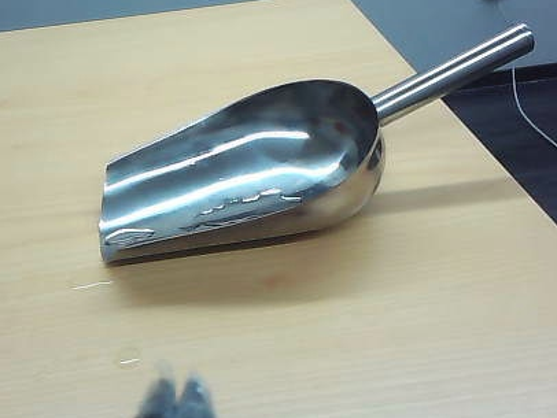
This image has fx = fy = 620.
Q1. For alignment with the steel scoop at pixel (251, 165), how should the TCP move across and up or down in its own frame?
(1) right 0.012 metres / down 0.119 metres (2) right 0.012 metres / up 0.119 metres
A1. (1)

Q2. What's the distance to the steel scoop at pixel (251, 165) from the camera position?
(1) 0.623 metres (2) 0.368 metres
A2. (2)

